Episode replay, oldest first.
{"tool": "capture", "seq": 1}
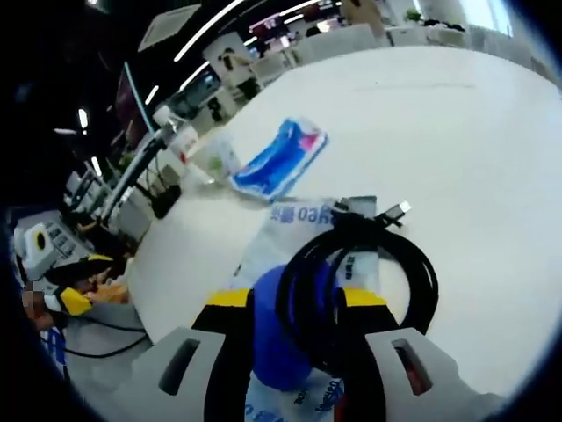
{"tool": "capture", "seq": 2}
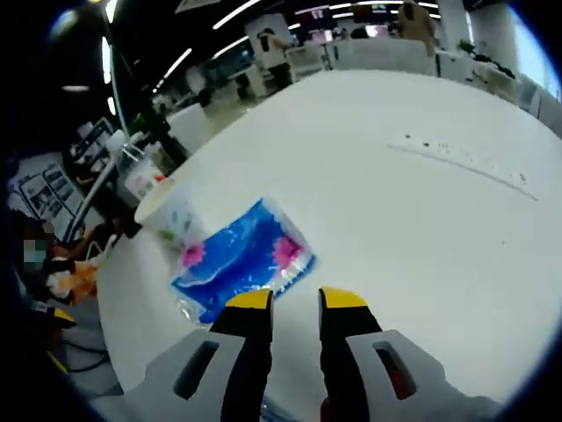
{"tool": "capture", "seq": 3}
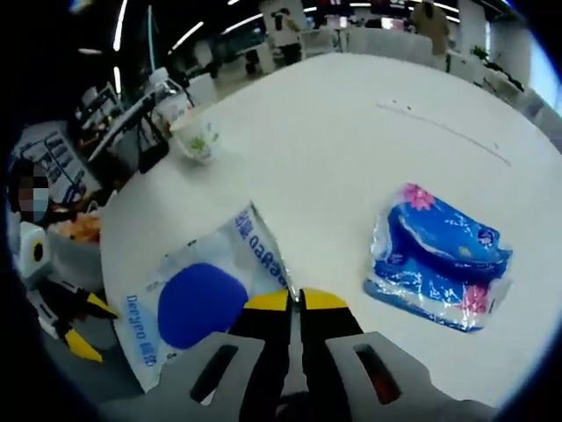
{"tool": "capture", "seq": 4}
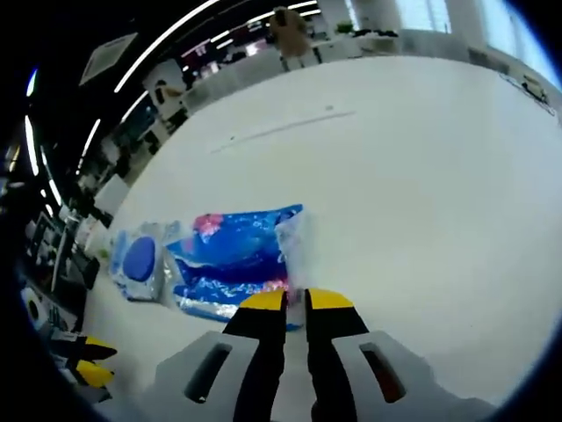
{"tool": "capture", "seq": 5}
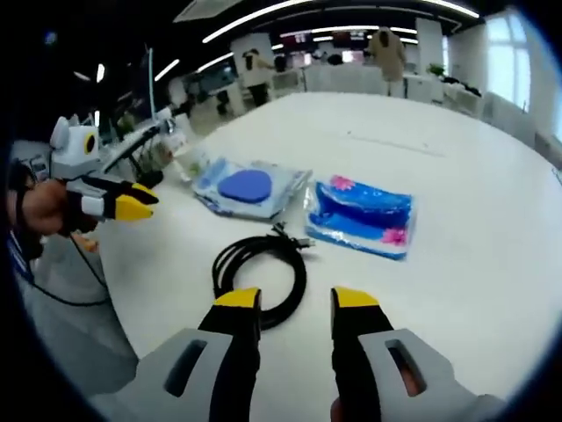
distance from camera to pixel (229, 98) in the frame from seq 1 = 331 cm.
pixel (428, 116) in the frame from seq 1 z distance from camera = 18 cm.
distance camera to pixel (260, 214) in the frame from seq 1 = 21 cm.
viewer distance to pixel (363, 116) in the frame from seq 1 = 25 cm.
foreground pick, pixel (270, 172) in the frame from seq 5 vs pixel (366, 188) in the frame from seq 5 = Pixel (366, 188) in the frame from seq 5.
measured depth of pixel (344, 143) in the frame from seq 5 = 38 cm.
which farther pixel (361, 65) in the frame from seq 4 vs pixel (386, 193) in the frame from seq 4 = Pixel (361, 65) in the frame from seq 4.
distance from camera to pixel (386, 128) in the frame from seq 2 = 26 cm.
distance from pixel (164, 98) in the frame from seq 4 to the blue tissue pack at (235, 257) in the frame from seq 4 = 345 cm.
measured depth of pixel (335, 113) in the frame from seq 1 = 28 cm.
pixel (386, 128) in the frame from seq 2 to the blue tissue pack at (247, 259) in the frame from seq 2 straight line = 28 cm.
